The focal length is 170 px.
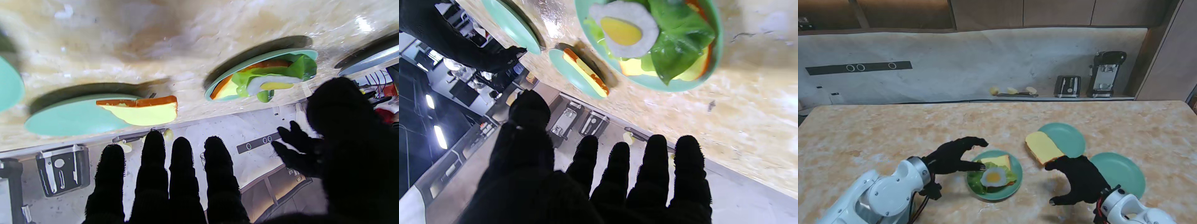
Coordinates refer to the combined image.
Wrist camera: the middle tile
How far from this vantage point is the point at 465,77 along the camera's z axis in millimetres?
2266

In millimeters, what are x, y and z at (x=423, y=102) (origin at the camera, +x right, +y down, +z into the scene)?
(-3770, -263, 3632)

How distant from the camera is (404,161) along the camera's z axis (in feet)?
8.738

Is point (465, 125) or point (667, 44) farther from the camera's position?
point (465, 125)

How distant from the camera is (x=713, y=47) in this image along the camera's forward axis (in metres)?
0.149

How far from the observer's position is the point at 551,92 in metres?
0.854

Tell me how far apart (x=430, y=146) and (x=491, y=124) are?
11.271 ft

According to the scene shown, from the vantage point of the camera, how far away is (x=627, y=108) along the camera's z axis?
46.1 cm

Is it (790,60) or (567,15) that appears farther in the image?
(567,15)

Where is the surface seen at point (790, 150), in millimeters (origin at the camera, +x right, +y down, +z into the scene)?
(259, 48, 222)

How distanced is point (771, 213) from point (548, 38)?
24.38 inches

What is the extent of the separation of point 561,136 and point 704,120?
0.533 meters

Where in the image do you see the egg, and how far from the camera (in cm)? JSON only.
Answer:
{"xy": [624, 28], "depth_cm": 16.6}

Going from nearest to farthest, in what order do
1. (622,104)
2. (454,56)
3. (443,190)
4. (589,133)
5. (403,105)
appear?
(454,56), (622,104), (589,133), (443,190), (403,105)

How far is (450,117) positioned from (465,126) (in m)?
0.464

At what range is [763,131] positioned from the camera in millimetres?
225

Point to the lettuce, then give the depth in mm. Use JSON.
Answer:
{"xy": [676, 40], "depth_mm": 158}

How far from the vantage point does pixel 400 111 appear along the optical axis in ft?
10.323

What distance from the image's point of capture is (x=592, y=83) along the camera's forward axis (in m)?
0.368
